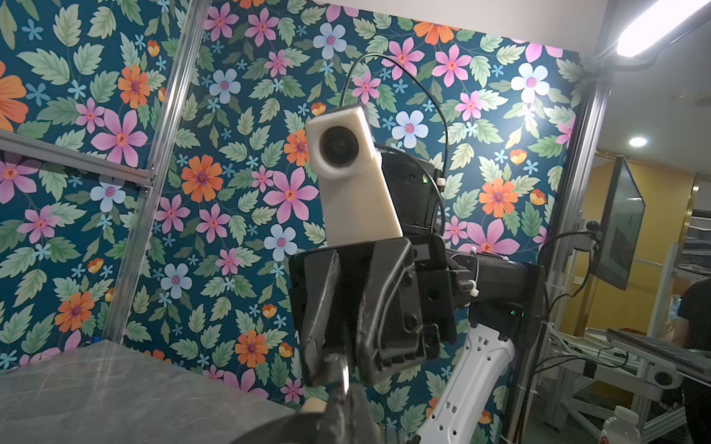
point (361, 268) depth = 18.1 centimetres.
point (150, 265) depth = 80.0 centimetres.
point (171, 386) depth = 63.3 centimetres.
